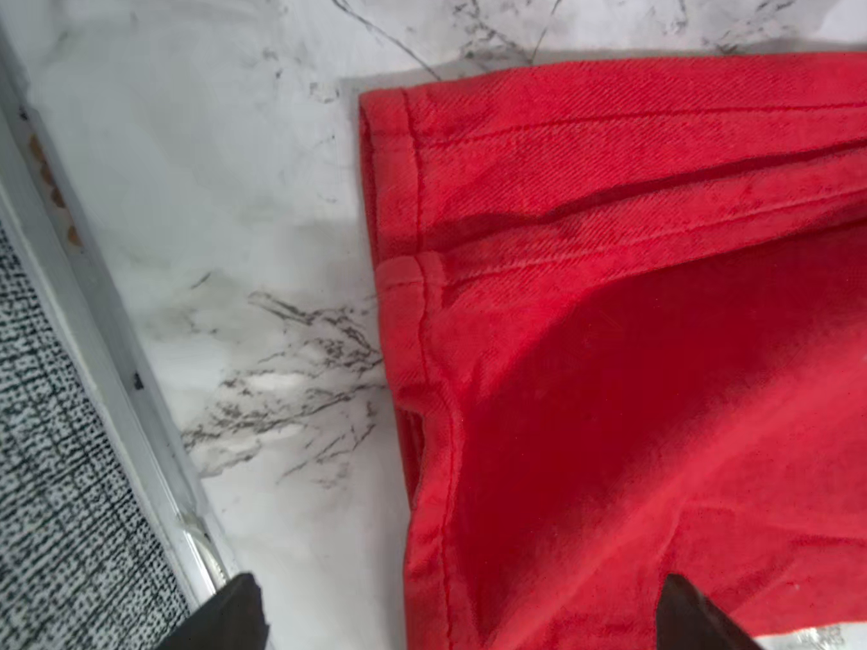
Question: Seen from the camera, would moving leftward make the gripper's sideways miss of the marble seen at 195,69 worse?
Answer: no

Question: Scanning the photo from its left edge to its right, does the centre come before or after the red cloth seen at 717,267?
Answer: before

